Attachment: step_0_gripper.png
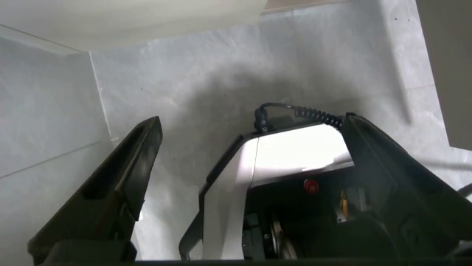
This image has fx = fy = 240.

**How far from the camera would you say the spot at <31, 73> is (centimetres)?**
43.8

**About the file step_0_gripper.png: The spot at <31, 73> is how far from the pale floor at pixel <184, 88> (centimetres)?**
32.7

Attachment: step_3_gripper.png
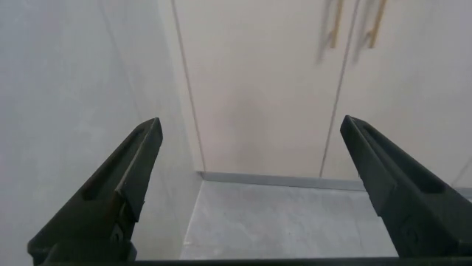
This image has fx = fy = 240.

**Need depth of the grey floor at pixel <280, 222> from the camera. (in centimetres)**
82.8

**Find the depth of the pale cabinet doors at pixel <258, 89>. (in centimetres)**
67.6

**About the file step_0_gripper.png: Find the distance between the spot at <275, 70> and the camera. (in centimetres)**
67.2

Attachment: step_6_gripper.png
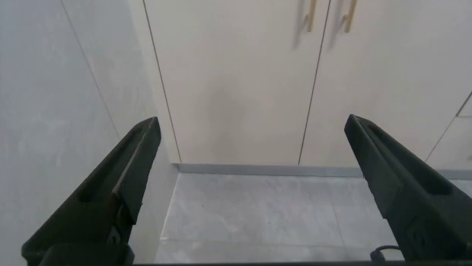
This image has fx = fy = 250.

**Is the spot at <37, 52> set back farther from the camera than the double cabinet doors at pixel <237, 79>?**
No

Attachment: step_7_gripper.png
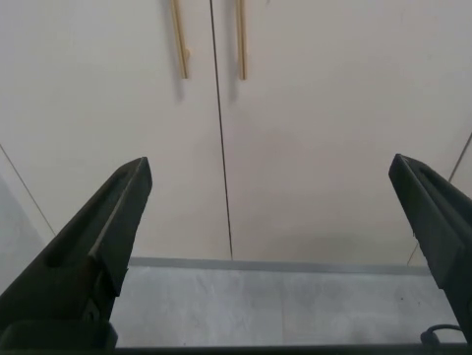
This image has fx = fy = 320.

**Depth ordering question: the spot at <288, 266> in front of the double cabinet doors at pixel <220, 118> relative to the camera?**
No

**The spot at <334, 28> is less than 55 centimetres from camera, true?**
Yes

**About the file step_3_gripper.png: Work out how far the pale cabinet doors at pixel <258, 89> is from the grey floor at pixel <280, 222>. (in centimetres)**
46.2

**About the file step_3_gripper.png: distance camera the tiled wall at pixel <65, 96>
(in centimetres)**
35.8

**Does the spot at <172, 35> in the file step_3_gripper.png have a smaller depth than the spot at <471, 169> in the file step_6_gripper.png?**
Yes

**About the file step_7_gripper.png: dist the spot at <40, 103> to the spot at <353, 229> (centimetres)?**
64.4

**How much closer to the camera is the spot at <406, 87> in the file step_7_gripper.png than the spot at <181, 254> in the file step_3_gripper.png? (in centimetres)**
29.4

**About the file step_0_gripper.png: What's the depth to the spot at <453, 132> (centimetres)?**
60.2

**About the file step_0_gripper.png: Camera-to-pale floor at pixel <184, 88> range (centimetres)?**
66.6

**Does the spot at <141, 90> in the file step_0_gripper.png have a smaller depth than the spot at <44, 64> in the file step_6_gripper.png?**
No

